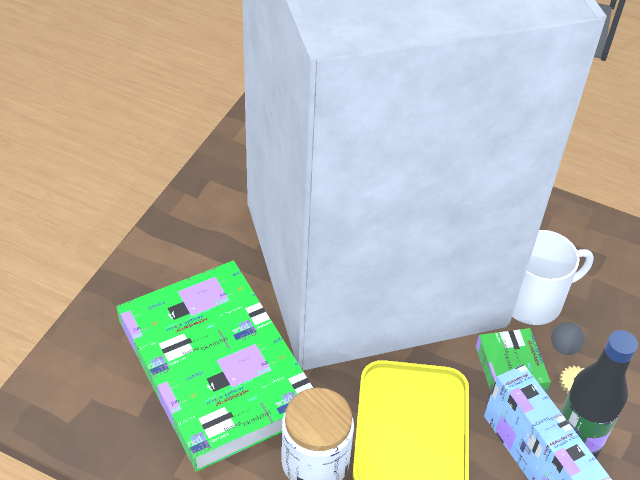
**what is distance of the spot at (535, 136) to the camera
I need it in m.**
1.05 m

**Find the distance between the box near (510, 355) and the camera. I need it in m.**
1.27 m

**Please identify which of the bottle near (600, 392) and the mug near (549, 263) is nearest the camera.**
the bottle

